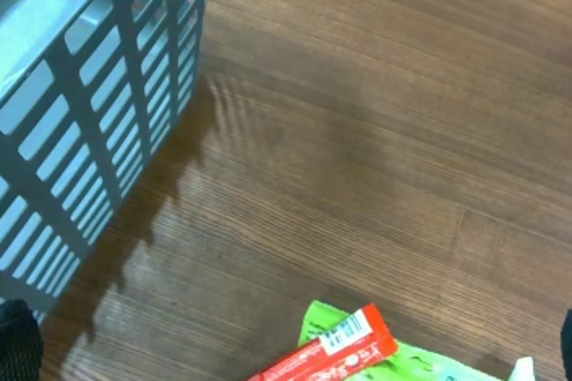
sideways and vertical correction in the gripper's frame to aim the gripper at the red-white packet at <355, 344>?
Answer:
33 mm right, then 193 mm down
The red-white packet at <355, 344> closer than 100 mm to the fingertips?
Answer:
nope
